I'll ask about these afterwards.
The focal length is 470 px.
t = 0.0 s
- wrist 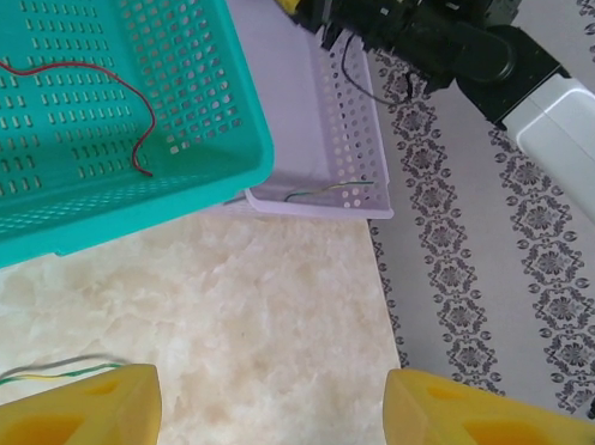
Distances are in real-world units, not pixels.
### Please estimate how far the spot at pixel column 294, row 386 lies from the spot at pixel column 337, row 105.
357 millimeters.

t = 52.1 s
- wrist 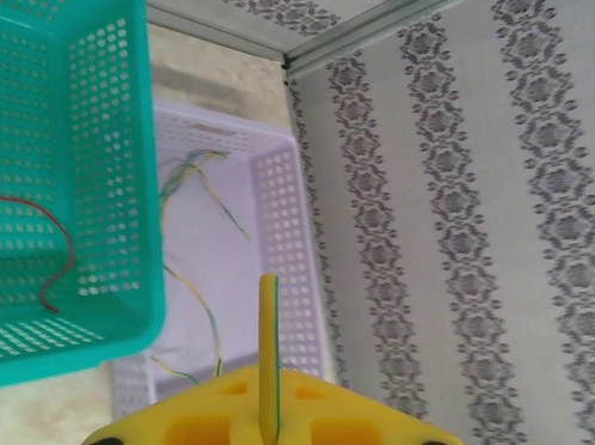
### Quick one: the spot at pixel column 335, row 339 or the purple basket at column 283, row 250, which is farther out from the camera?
The spot at pixel column 335, row 339.

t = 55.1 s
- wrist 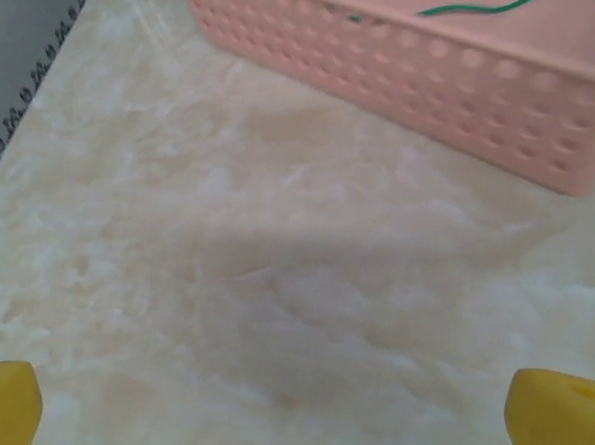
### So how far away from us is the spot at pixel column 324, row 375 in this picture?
213 millimeters.

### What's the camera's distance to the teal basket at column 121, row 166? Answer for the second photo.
410 millimeters.

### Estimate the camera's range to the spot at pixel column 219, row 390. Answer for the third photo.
219 millimeters.

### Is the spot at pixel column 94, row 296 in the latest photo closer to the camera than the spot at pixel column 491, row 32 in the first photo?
Yes.

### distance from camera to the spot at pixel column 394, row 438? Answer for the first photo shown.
90 millimeters.

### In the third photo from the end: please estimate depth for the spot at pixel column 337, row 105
630 millimeters.

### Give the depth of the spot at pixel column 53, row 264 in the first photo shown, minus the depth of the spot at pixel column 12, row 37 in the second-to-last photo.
-89 millimeters.

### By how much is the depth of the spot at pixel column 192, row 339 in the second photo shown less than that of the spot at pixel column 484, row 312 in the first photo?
148 millimeters.

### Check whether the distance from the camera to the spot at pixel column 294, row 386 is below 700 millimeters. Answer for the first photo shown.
Yes.

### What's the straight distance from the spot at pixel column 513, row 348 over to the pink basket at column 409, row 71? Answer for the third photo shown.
133 millimeters.

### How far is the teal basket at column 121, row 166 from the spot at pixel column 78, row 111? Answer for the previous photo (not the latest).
86 millimeters.

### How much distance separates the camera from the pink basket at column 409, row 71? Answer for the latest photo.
225 millimeters.

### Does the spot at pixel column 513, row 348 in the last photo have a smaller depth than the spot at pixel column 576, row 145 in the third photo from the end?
Yes.

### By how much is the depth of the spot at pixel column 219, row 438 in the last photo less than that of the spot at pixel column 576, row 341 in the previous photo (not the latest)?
397 millimeters.

